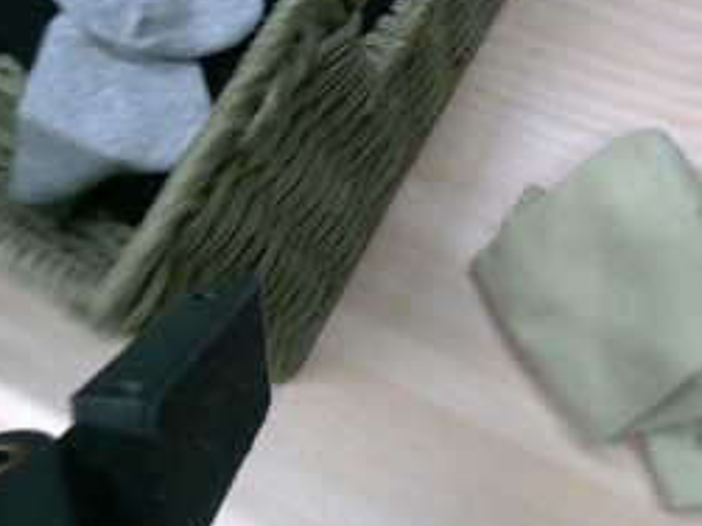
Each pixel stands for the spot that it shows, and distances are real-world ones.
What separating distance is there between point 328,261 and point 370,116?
0.054 m

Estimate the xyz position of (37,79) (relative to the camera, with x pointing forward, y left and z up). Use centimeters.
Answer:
(25.7, 12.0, 7.1)

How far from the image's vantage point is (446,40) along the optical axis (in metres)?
0.209

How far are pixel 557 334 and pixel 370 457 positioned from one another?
0.080 meters

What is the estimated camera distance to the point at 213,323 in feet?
0.267

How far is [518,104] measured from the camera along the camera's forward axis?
0.238 meters

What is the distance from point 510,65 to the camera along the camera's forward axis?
0.243 meters

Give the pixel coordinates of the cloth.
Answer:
[633,283]

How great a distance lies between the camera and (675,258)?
0.622 ft

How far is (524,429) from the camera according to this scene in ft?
0.679

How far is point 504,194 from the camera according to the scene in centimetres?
23.0

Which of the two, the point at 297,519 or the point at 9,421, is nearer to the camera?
the point at 297,519

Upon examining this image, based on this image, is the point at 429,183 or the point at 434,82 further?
the point at 429,183

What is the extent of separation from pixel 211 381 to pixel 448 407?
152 mm

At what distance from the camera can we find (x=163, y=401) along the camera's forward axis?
67 mm

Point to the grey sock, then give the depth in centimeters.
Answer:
(116,48), 25.2 centimeters

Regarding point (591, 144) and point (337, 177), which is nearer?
point (337, 177)

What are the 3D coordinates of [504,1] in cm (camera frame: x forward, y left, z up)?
(24.8, -6.4, 10.9)
